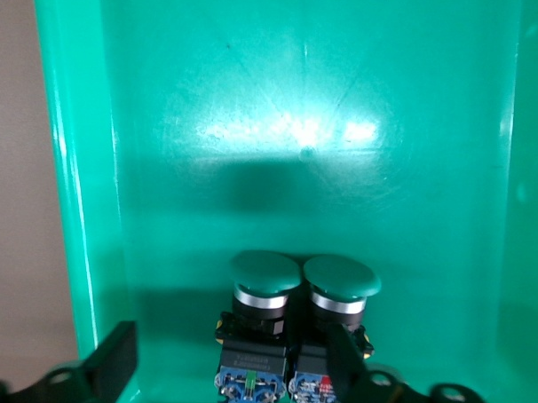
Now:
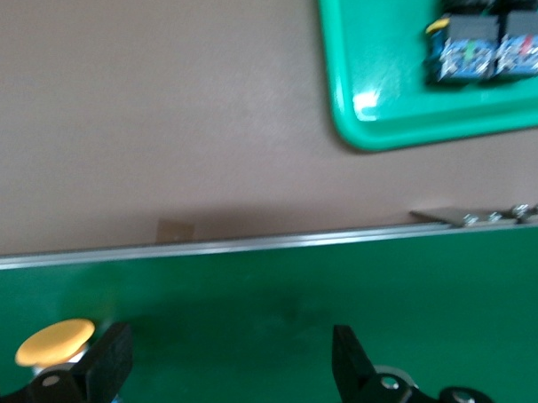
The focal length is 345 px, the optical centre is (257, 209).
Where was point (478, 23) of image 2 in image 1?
[258, 353]
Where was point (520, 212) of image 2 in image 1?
out of view
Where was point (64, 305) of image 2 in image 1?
out of view
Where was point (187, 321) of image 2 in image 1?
out of view
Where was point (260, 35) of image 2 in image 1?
[22, 290]
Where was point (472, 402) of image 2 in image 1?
on the gripper
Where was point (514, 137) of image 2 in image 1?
out of view
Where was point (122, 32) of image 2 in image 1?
out of view
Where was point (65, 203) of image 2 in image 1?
out of view
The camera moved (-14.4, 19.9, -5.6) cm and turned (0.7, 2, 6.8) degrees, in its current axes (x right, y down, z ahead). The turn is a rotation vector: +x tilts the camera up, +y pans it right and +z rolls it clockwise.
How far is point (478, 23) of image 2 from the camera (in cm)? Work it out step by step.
In image 1: (258, 353)
Lens distortion: small
Corrected for the turn = (258, 353) rotated by (-0.7, -2, -6.8) degrees = (263, 357)
Shift in y = 357 - 23 = 334 px
Pixels from centre = 357 - 209 = 148 px
Depth = (focal length * move down - pixels from centre * move ahead) / shift = (345 * 19.9 - 148 * (-5.6)) / 334 = (6865.5 - (-828.8)) / 334 = 7694.3 / 334 = 23.0 cm
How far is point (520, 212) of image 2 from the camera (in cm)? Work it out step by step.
In image 1: out of view, so can't triangulate
Depth ≈ 21.6 cm
